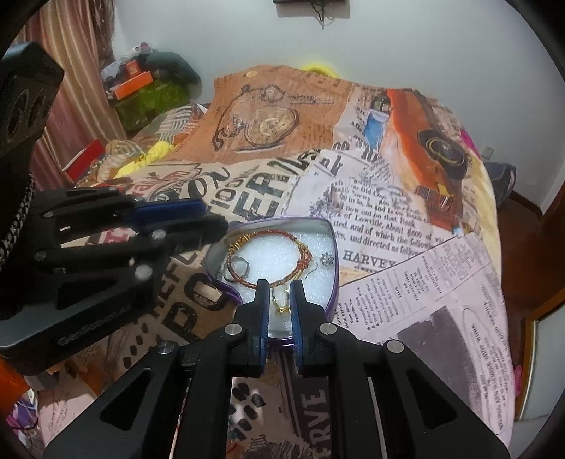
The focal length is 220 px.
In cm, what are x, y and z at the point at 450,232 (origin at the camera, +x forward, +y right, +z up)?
(17.3, 18.2, 0.1)

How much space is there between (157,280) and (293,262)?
0.336 feet

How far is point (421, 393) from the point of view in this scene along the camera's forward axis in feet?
0.14

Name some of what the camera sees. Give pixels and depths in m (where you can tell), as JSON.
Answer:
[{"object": "small silver stud", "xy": [326, 260], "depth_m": 0.154}, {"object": "red-and-gold braided bracelet", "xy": [272, 247]}, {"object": "newspaper-print bedspread", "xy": [405, 219], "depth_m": 0.187}, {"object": "silver ring", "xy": [240, 266]}, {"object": "gold earring", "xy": [283, 309], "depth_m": 0.134}]

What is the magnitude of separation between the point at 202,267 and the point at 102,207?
0.10m

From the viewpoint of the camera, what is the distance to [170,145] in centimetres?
58.2

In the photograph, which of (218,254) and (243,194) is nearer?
(218,254)

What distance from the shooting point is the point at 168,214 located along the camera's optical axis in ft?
0.45

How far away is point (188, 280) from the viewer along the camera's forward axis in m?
0.17

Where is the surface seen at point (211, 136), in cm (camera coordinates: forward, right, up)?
(48.8, -15.8, 24.1)

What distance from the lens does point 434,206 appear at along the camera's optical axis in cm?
20.3

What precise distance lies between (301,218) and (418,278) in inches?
4.49

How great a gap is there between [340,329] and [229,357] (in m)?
0.04

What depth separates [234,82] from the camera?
0.49 metres

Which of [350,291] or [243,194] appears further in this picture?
[243,194]

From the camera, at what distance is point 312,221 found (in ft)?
0.56

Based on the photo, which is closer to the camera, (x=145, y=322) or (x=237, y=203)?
(x=145, y=322)

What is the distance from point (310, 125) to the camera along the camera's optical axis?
0.40m
